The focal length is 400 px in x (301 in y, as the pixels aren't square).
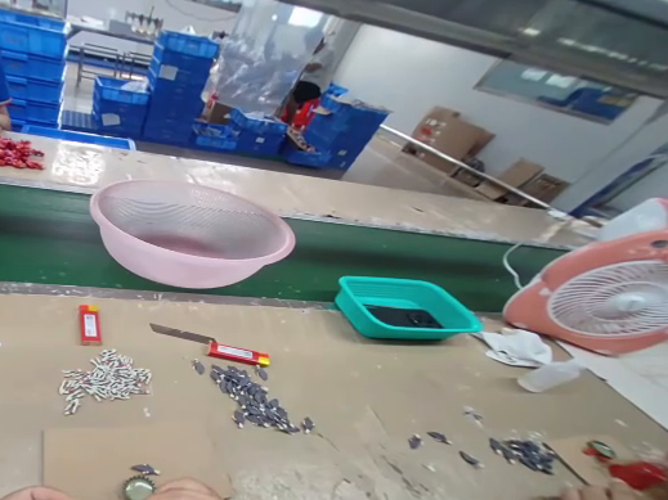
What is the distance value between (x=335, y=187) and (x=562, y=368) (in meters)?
0.933

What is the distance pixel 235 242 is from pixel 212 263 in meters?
0.125

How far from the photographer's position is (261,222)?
73.6cm

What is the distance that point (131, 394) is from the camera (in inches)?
14.89

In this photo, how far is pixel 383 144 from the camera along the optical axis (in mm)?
5593

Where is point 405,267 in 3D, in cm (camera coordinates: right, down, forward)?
(14.2, 5.6, 105.6)

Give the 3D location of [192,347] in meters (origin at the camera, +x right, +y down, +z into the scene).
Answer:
(-0.168, 0.163, 0.495)

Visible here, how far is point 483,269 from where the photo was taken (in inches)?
48.69

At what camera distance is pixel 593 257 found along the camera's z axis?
902 millimetres

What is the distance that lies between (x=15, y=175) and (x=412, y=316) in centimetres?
86.6

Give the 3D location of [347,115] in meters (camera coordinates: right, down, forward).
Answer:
(0.022, -1.387, 3.931)

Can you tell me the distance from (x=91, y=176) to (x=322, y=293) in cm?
63.5

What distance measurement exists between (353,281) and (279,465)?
0.439 m

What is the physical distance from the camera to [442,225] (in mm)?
1468

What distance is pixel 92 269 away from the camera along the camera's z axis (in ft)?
1.885

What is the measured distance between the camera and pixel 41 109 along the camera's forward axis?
1.609m

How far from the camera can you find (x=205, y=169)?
1.207m

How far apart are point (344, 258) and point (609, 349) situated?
51.2cm
